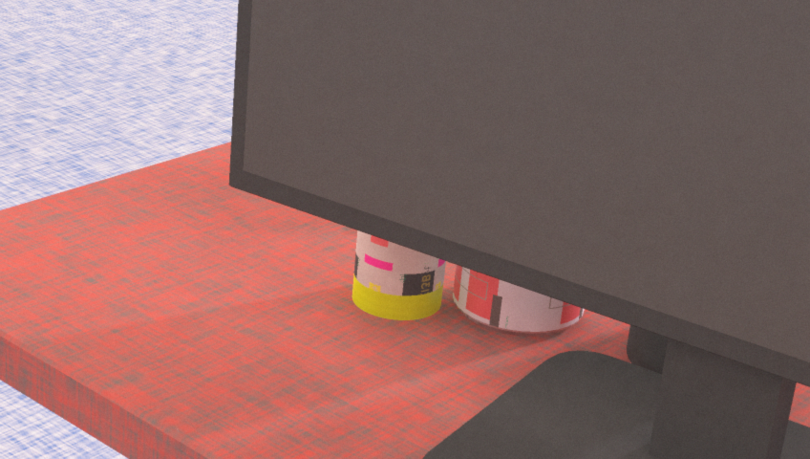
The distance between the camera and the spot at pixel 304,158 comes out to 0.815 m.
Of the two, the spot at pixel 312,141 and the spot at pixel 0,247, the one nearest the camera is the spot at pixel 312,141.
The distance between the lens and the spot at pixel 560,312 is 0.887 m.
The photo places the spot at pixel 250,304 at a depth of 0.896 m.
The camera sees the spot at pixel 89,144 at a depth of 3.242 m.
